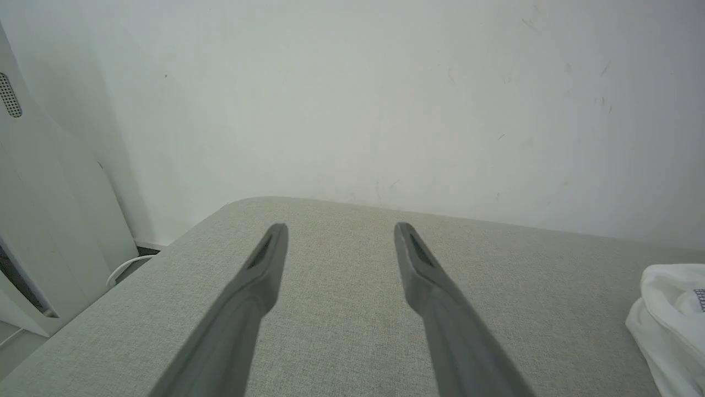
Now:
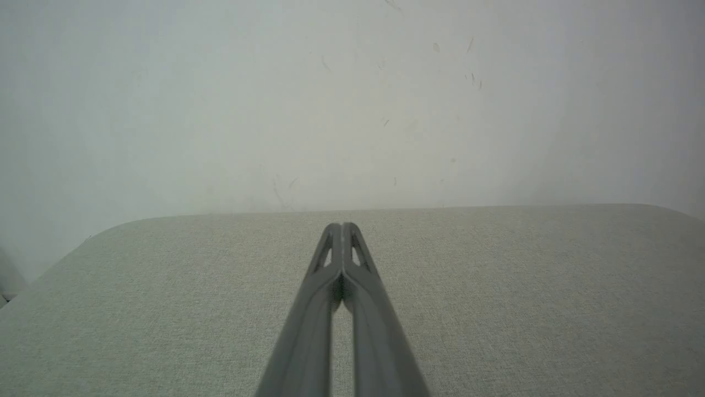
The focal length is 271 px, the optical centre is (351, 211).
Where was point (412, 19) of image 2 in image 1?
[547, 39]
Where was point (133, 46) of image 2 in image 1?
[286, 49]
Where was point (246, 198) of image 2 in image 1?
[349, 192]
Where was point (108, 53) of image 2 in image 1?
[264, 53]
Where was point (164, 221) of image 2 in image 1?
[289, 200]
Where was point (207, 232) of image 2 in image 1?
[330, 215]
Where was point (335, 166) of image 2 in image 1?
[438, 173]
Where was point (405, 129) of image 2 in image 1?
[518, 146]
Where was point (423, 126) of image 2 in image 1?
[538, 145]
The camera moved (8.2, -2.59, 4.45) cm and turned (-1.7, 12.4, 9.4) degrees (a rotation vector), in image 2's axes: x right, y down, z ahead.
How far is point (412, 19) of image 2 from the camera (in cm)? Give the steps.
In image 1: (547, 39)
Lens distortion: too large to triangulate
Depth by eye ≈ 47.8 cm
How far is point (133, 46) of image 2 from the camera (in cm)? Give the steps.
In image 1: (286, 49)
Lens distortion: too large to triangulate
Depth by eye ≈ 47.4 cm
